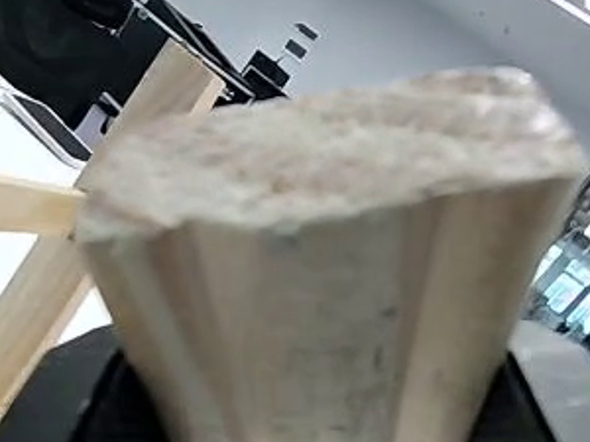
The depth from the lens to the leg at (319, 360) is 6.6 centimetres.
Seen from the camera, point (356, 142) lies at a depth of 6.3 centimetres.
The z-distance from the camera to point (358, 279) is 6.0 centimetres.
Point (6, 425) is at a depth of 6.2 centimetres.
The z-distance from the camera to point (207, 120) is 6.9 centimetres.
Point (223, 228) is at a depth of 5.7 centimetres.
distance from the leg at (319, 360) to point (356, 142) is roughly 2.4 centimetres
